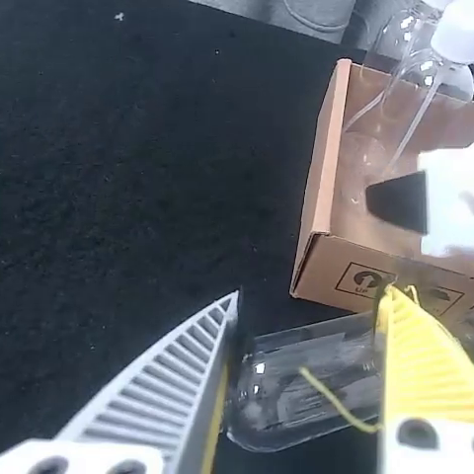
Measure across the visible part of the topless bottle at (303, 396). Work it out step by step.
Real size: about 4.2 cm
Edges: (288, 329), (313, 439)
Apparent size = sqrt((313 - 288)^2 + (439 - 329)^2) = 113 px
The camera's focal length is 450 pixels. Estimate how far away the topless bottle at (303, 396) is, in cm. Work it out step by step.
Distance = focal length * real size / apparent size = 450 * 4.2 / 113 = 16.7 cm
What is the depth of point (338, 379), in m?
0.168
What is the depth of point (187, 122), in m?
0.295
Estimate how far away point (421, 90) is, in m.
0.243
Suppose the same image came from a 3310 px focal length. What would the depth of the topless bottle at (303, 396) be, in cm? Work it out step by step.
Distance = focal length * real size / apparent size = 3310 * 4.2 / 113 = 123.0 cm
